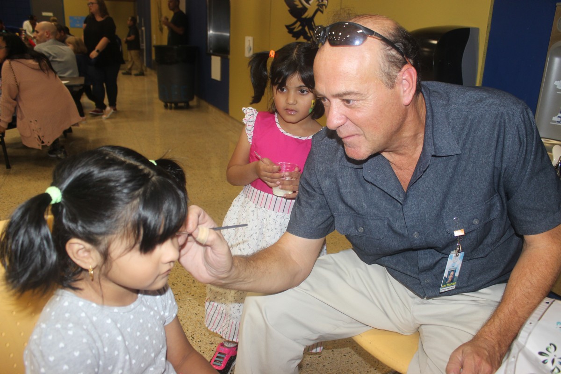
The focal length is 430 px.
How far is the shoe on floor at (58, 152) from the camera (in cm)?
465.2
